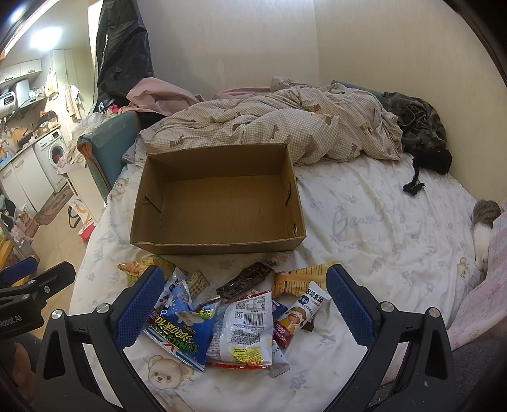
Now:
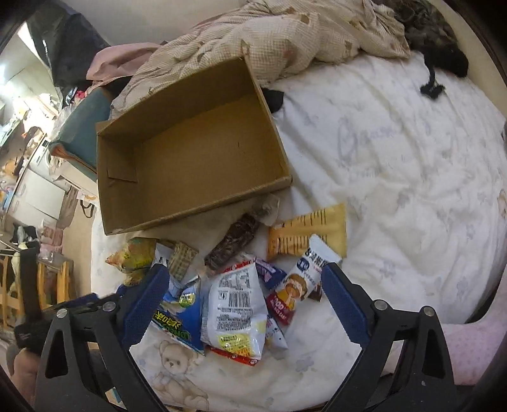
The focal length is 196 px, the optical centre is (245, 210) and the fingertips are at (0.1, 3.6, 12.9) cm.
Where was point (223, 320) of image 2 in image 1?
[237, 334]
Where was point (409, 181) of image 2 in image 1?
[382, 253]
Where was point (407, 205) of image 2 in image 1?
[380, 269]
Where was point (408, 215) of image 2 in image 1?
[379, 275]
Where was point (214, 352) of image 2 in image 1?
[217, 367]
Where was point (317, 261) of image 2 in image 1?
[315, 297]
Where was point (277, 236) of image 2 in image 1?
[284, 280]
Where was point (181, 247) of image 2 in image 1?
[198, 275]
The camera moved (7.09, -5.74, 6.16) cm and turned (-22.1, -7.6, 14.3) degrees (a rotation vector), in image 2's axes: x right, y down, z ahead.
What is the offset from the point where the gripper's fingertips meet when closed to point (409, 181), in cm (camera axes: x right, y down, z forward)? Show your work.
Match in image 1: (382, 253)
Lens distortion: too large to triangulate
Estimated depth ≈ 19.2 cm
Right of the camera ≈ 22.0 cm
Down from the camera ≈ -3.9 cm
From the fingertips = (right, down, depth) - fingertips = (22.0, -3.9, 19.2) - (0.1, 3.6, 12.9) = (21.9, -7.5, 6.3) cm
Between the fingers? no
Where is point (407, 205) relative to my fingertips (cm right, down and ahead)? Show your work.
Match in image 1: (380, 269)
Lens distortion: too large to triangulate
Estimated depth ≈ 18.4 cm
Right of the camera ≈ 20.5 cm
Down from the camera ≈ -0.7 cm
From the fingertips = (right, down, depth) - fingertips = (20.5, -0.7, 18.4) - (0.1, 3.6, 12.9) = (20.4, -4.3, 5.5) cm
Between the fingers? no
